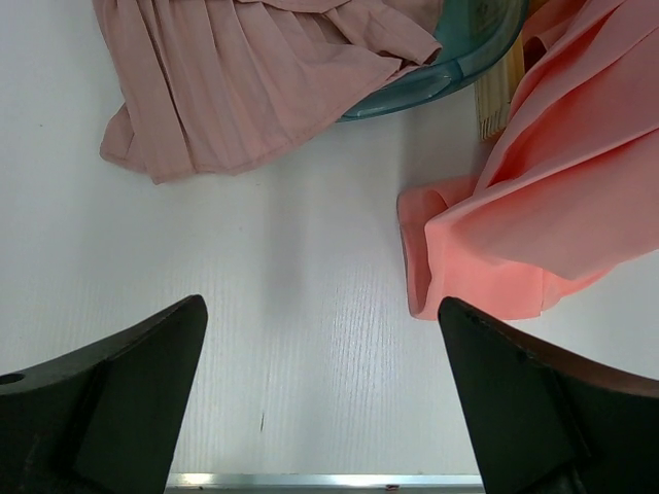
Q: Estimate, in the real 3D scene, the distance from the spot at pixel (x=585, y=15) to the spot at pixel (x=51, y=147). A rough figure will do. Reply in plain English.
A: Best guess: 39 cm.
Q: The spot at pixel (x=354, y=366): more than 60 cm from the lens or not?
A: no
Q: From where this photo was taken, how far away is the spot at pixel (x=97, y=382)? A rough figure will do. Reply in plain English.
A: 8 cm from the camera.
Q: Please estimate how far the spot at pixel (x=354, y=366) lies from the spot at pixel (x=344, y=209). A rough figure will do. Reply in plain English.
A: Around 13 cm.
Q: Can you tell me whether the spot at pixel (x=212, y=155) or the spot at pixel (x=344, y=209) is closer to the camera? Reply in plain English.
A: The spot at pixel (x=212, y=155), it seems.
Q: Checking: how far is the spot at pixel (x=585, y=15) from my camera right now? A rough figure will do. Reply in plain English.
A: 23 cm from the camera.
